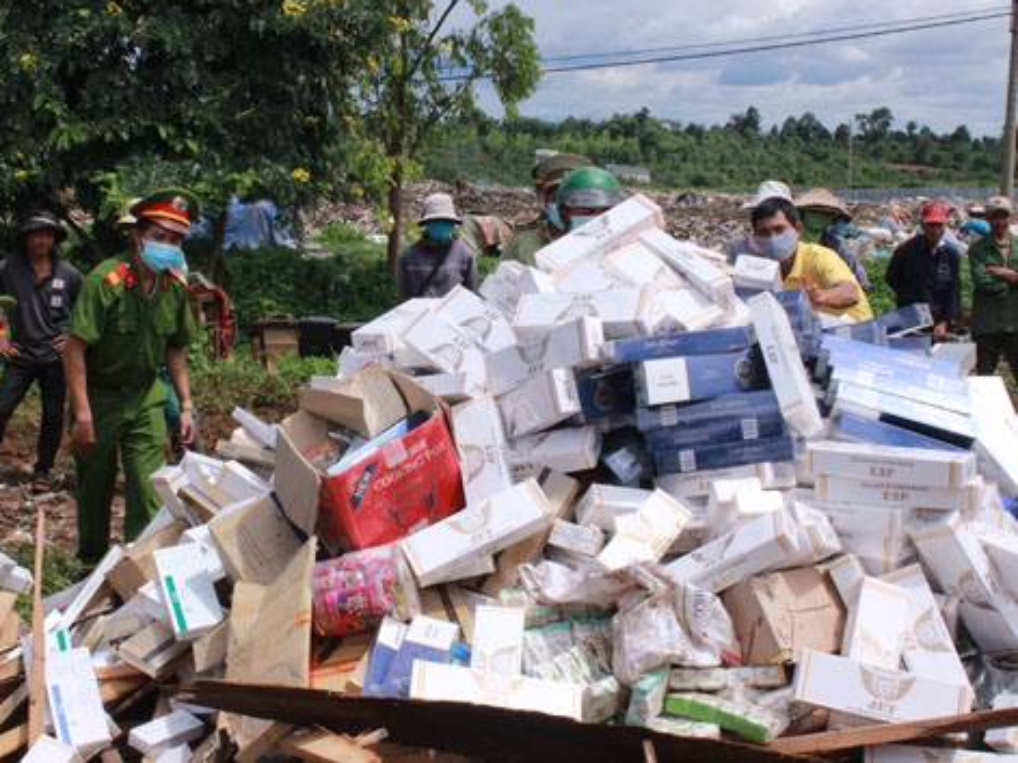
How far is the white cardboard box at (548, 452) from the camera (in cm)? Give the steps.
Opposite edges: (506, 457), (601, 445)
Real size ≈ 32.0 cm
Apparent size = √((601 - 506)² + (457 - 445)²) = 96 px
Focal length ≈ 1140 px
Distance from the camera = focal length × real size / apparent size = 1140 × 32.0 / 96 = 380.0 cm
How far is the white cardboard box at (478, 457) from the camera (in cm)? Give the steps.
Opposite edges: (472, 398), (490, 496)
Real size ≈ 32.6 cm
Apparent size = √((490 - 472)² + (496 - 398)²) = 100 px
Distance from the camera = focal length × real size / apparent size = 1140 × 32.6 / 100 = 371.6 cm
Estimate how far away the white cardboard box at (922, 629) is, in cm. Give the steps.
Opposite edges: (916, 563), (970, 696)
Real size ≈ 38.1 cm
Apparent size = √((970 - 916)² + (696 - 563)²) = 144 px
Distance from the camera = focal length × real size / apparent size = 1140 × 38.1 / 144 = 301.6 cm
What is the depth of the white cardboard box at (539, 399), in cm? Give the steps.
Opposite edges: (501, 415), (578, 391)
Real size ≈ 26.8 cm
Apparent size = √((578 - 501)² + (415 - 391)²) = 81 px
Distance from the camera = focal length × real size / apparent size = 1140 × 26.8 / 81 = 377.2 cm
